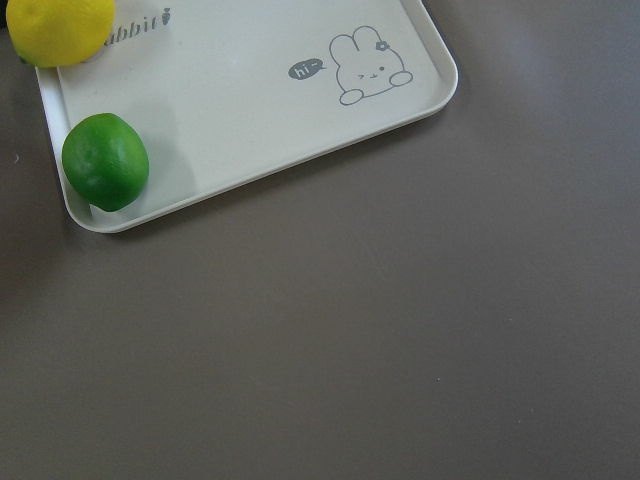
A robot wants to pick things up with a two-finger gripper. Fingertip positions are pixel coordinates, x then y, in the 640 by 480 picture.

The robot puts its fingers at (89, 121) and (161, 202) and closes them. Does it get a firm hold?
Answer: Yes

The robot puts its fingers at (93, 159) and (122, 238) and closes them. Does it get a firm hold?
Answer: No

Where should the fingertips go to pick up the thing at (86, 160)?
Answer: [[63, 174], [164, 161]]

